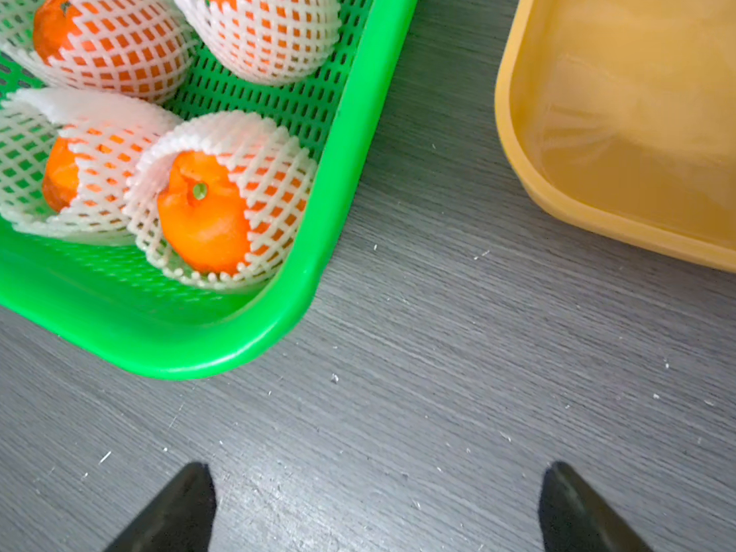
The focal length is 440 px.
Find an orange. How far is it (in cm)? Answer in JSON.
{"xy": [205, 210], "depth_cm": 19.2}
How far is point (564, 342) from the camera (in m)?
0.220
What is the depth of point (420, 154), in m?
0.254
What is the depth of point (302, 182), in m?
0.205
